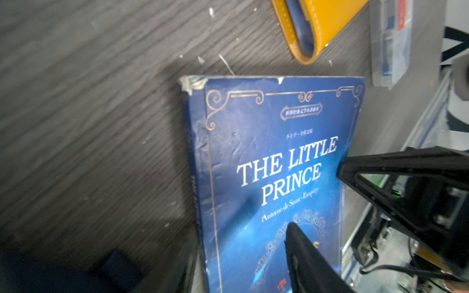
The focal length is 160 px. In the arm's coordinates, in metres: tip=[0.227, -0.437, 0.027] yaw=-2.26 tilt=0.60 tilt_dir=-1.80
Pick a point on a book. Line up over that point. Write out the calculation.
Book: pixel (269, 129)
Where the gripper would land: (237, 234)
Gap right in the picture ≈ 0.019 m
Gap up in the picture ≈ 0.056 m
Picture right, in the arm's axes = (cos(yaw), sin(yaw)) = (cos(-2.26), sin(-2.26)) = (-0.636, -0.772)
Picture up, in the arm's axes = (-sin(yaw), cos(yaw)) = (0.772, -0.636)
Move = gap right × picture right + gap up × picture up = 0.019 × (-0.636, -0.772) + 0.056 × (0.772, -0.636) = (0.031, -0.050) m
New position = tip + move = (0.227, -0.437) + (0.031, -0.050) = (0.258, -0.487) m
Length of the move = √(0.031² + (-0.050)²) = 0.059 m
Lined up before moving (within 0.02 m)? 0.059 ≥ 0.02, so no
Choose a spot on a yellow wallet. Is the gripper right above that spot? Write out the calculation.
Yellow wallet: pixel (311, 20)
Where the gripper would land: (237, 234)
Gap right in the picture ≈ 0.038 m
Gap up in the picture ≈ 0.108 m
Picture right, in the arm's axes = (cos(yaw), sin(yaw)) = (cos(-2.26), sin(-2.26)) = (-0.636, -0.772)
Picture up, in the arm's axes = (-sin(yaw), cos(yaw)) = (0.772, -0.636)
Move = gap right × picture right + gap up × picture up = 0.038 × (-0.636, -0.772) + 0.108 × (0.772, -0.636) = (0.059, -0.098) m
New position = tip + move = (0.227, -0.437) + (0.059, -0.098) = (0.286, -0.535) m
Length of the move = √(0.059² + (-0.098)²) = 0.114 m
Lined up (within 0.02 m)? 0.114 ≥ 0.02, so no
